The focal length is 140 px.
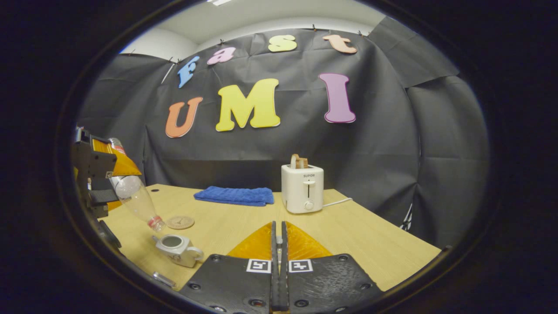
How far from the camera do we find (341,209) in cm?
45.9

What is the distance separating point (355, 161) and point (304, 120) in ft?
1.087

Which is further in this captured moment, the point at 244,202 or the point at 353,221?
the point at 244,202

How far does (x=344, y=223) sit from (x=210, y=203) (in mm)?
523

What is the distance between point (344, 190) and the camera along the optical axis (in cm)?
66.5

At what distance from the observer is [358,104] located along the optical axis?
557 millimetres

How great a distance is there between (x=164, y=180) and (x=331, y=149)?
113.9cm

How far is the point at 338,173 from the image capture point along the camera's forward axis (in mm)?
663

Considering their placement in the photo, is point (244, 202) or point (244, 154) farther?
point (244, 154)

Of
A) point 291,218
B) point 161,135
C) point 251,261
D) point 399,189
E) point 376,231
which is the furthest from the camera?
point 161,135

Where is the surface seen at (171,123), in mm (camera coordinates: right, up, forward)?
(-732, 372, 745)

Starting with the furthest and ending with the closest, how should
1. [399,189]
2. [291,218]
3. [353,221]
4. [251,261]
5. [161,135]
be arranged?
[161,135] → [399,189] → [291,218] → [353,221] → [251,261]

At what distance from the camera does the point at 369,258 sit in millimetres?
181

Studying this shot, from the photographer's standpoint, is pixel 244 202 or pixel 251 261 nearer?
pixel 251 261

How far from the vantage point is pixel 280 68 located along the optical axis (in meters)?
0.626

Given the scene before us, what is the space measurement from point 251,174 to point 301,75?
67.1cm

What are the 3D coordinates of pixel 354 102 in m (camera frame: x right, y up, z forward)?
(0.381, 0.381, 0.560)

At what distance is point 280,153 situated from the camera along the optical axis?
69.0cm

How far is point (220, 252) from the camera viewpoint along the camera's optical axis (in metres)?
0.242

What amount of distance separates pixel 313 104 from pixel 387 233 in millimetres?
659

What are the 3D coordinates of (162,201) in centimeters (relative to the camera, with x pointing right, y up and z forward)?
(-53.6, -16.6, 49.7)

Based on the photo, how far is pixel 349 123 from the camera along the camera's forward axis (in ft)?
1.941

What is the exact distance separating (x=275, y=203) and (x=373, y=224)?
38.6cm
